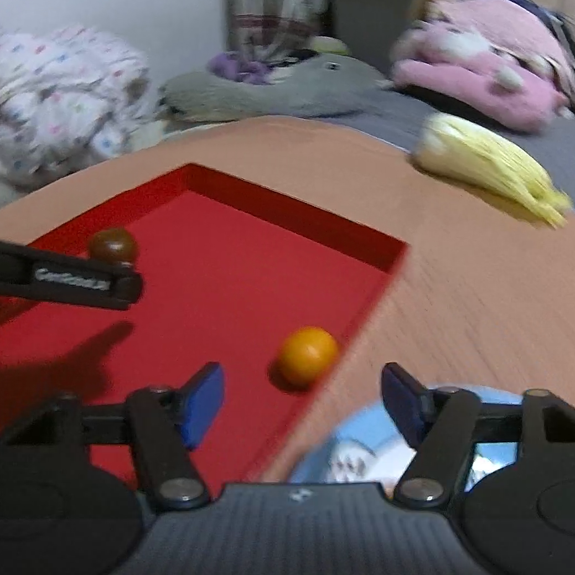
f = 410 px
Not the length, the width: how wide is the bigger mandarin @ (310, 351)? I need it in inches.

approximately 1.5 in

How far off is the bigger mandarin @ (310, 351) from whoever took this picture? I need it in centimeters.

approximately 23.3 cm

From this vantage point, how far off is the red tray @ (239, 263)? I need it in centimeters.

approximately 33.4 cm

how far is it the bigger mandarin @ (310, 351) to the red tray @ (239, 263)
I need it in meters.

approximately 0.126 m

